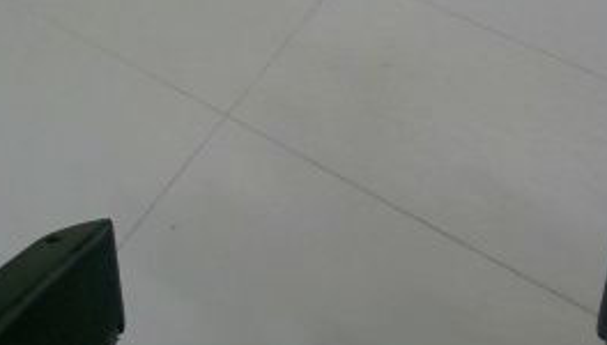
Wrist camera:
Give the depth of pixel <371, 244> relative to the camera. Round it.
About 7 in.
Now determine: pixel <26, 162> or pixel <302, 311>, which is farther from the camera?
Pixel <26, 162>.
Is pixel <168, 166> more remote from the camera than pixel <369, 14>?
No.
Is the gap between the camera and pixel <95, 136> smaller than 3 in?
No.
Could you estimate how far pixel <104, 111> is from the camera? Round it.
About 8 in.
